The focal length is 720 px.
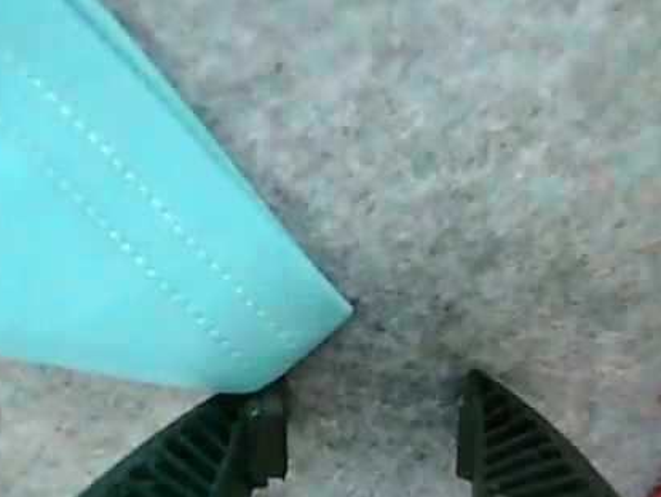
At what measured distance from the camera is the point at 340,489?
12.7 centimetres

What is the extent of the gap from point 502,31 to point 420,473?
0.244 ft

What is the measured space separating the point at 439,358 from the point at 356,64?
0.161 ft

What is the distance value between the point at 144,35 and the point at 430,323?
6.1cm

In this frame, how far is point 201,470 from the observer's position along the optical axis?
0.101 m

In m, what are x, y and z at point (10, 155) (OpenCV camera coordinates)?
(-0.043, -0.012, 0.098)

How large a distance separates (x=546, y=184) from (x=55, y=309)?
2.95 inches

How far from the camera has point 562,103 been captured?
0.106 m

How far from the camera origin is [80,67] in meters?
0.096

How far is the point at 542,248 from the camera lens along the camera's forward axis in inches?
4.46

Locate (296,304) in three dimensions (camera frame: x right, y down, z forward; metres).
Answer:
(-0.005, 0.008, 0.109)

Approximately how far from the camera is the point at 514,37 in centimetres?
10.3

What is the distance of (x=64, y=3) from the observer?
0.306 ft

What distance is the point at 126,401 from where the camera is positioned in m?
0.120

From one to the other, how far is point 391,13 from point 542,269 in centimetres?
4.5

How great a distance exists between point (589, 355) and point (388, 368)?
0.033 m

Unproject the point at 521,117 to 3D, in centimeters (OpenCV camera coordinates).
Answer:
(2.8, -1.9, 10.7)

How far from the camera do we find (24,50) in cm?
9.4
